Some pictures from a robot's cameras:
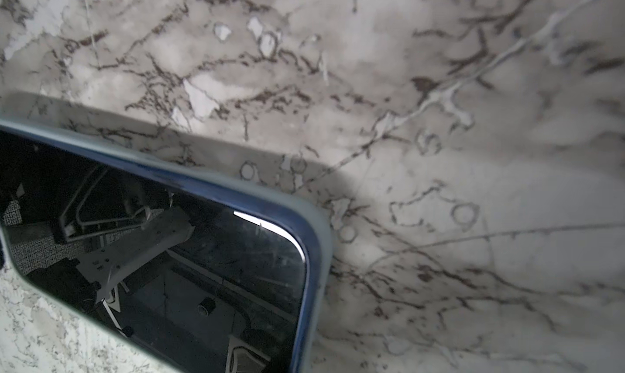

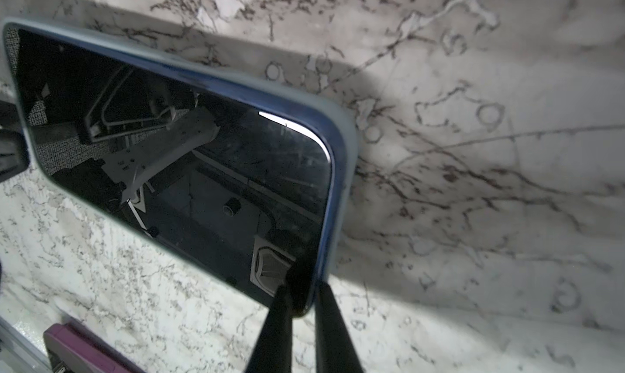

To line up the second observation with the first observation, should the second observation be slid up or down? down
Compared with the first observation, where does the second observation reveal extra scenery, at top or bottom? bottom
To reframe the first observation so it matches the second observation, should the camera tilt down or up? down
